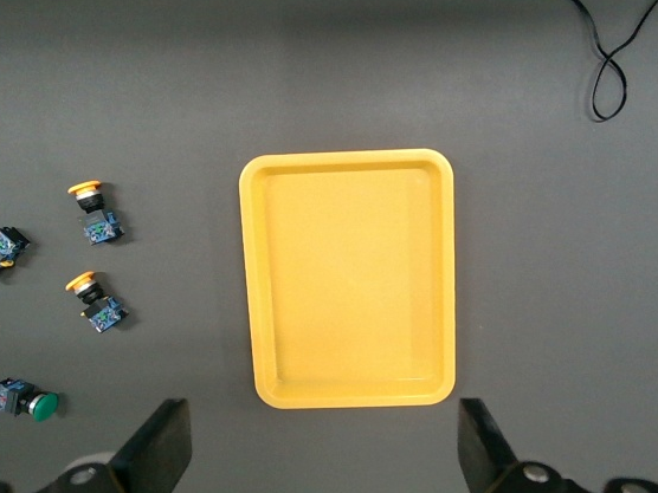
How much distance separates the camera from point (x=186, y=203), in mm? It's 618 mm away.
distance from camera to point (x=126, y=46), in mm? Maybe 597 mm.
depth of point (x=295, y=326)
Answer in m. I'd estimate 0.625 m.
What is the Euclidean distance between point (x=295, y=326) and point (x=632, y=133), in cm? It comes to 50.4 cm.
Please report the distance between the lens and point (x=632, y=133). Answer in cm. Roughly 56.5 cm.
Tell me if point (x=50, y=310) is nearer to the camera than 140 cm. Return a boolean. true
